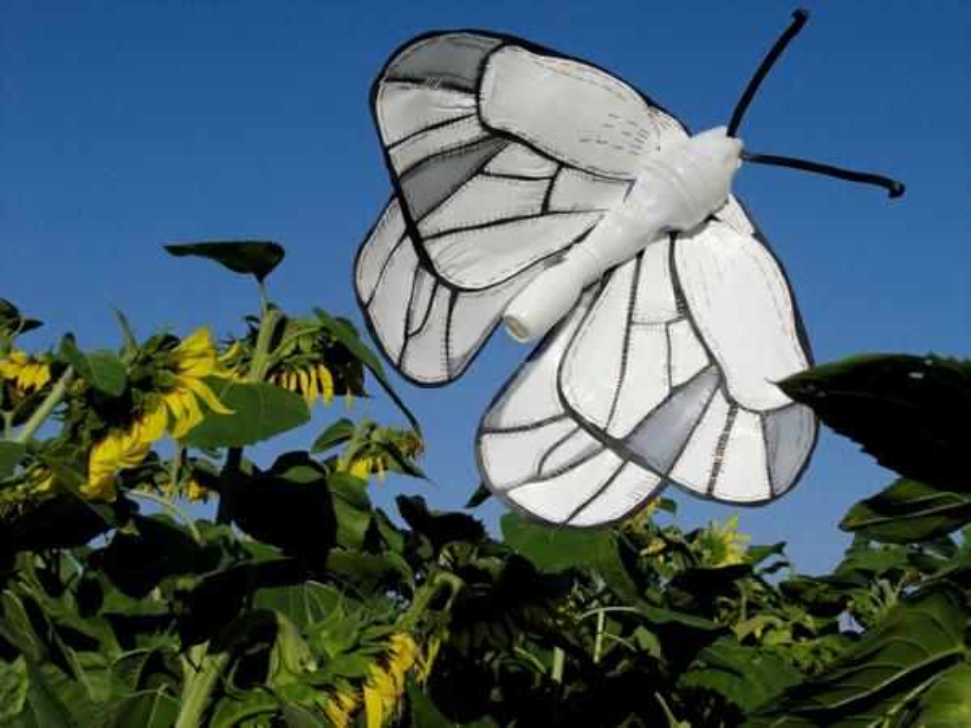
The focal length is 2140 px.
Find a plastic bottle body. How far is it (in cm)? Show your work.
Location: (633, 225)
Edge pixels: (508, 330), (738, 139)
Apparent size = sqrt((738 - 508)^2 + (330 - 139)^2) = 299 px
Actual size ≈ 25.6 cm
Distance = focal length * actual size / apparent size = 2140 * 25.6 / 299 = 183.2 cm
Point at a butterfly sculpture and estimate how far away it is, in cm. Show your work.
Location: (583, 274)
Edge pixels: (408, 46), (753, 502)
Apparent size = sqrt((753 - 408)^2 + (502 - 46)^2) = 572 px
Actual size ≈ 49.8 cm
Distance = focal length * actual size / apparent size = 2140 * 49.8 / 572 = 186.3 cm
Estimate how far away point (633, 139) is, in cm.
186.7
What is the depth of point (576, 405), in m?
1.851
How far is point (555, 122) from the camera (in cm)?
188.2
